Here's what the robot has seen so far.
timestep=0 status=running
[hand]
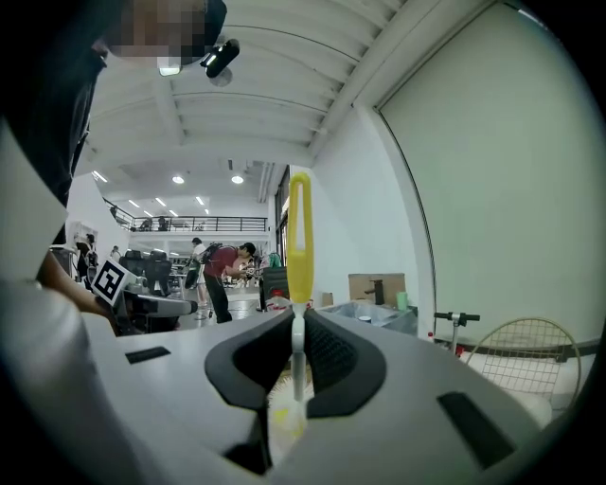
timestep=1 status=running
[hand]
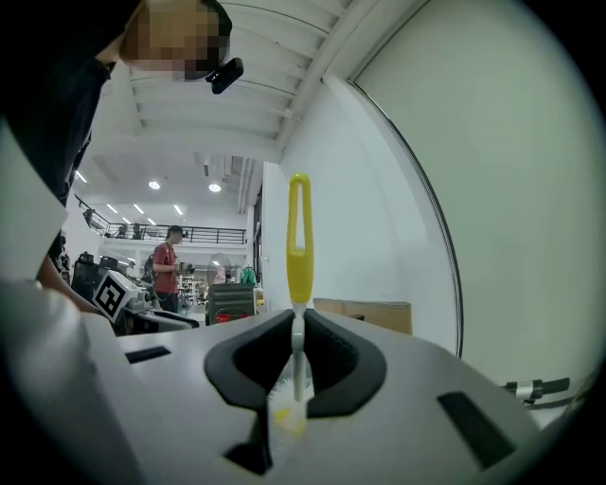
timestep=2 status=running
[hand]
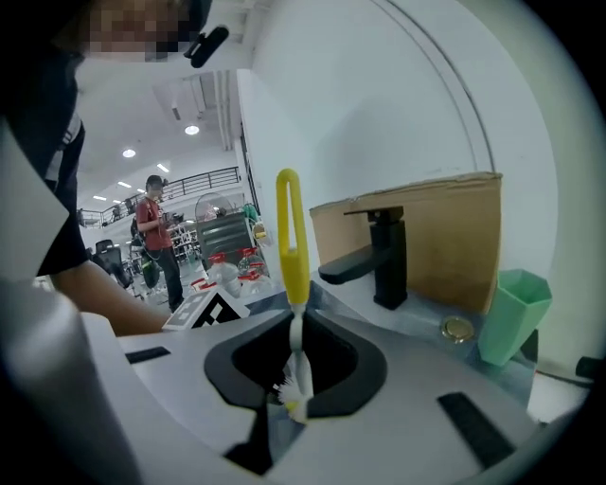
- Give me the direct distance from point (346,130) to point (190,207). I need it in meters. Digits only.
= 5.85
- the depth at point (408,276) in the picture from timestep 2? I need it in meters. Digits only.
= 0.25
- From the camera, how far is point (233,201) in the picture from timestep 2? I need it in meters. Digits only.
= 4.72
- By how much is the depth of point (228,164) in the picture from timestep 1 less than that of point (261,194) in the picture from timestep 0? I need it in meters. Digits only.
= 1.76
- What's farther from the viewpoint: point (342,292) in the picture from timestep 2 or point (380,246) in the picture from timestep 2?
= point (342,292) in the picture from timestep 2
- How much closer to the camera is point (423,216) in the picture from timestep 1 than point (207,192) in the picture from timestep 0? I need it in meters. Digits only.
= 4.45
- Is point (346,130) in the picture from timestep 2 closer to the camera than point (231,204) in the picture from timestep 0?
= Yes.
